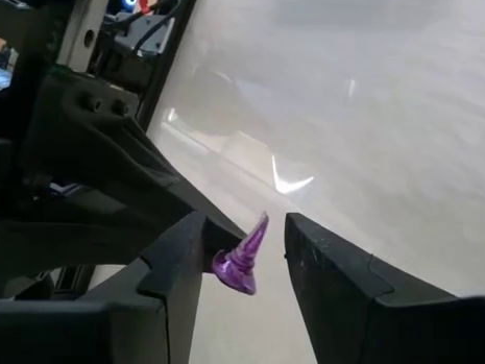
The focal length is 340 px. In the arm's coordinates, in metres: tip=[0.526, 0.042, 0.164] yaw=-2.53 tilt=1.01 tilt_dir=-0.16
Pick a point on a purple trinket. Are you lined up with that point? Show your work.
Purple trinket: at (242, 262)
Where the gripper would land if lowered straight down: (427, 251)
Offset right in the picture ≈ -0.003 m
Offset up in the picture ≈ -0.009 m
Picture right, in the arm's axes = (cos(yaw), sin(yaw)) = (cos(-2.53), sin(-2.53)) = (-0.819, -0.574)
Picture up, in the arm's axes = (-sin(yaw), cos(yaw)) = (0.574, -0.819)
Move = offset right × picture right + offset up × picture up = -0.003 × (-0.819, -0.574) + (-0.009) × (0.574, -0.819) = (-0.003, 0.009) m
Goal = tip + move = (0.526, 0.042) + (-0.003, 0.009) = (0.523, 0.051) m
Distance to move = √((-0.003)² + 0.009²) = 0.009 m
Lined up (within 0.02 m)? 0.009 < 0.02, so yes
